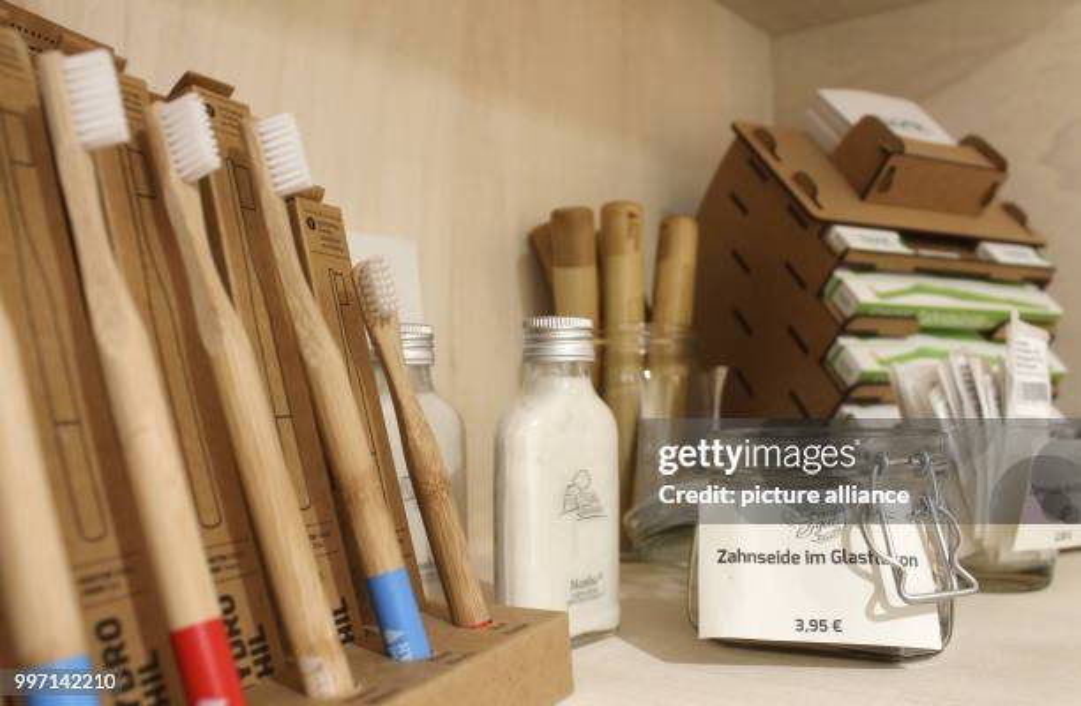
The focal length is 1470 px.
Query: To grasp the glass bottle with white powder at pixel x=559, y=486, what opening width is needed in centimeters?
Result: 4.4
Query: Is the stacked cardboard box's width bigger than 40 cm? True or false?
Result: False.
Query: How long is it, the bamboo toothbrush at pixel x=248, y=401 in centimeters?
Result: 17.8
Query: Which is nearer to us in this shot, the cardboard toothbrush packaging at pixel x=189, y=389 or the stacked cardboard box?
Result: cardboard toothbrush packaging
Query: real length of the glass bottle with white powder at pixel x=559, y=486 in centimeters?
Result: 11.8
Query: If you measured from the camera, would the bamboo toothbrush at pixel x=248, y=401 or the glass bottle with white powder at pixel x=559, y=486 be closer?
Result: bamboo toothbrush
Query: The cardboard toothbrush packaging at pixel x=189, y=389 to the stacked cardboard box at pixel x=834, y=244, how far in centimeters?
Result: 40.8
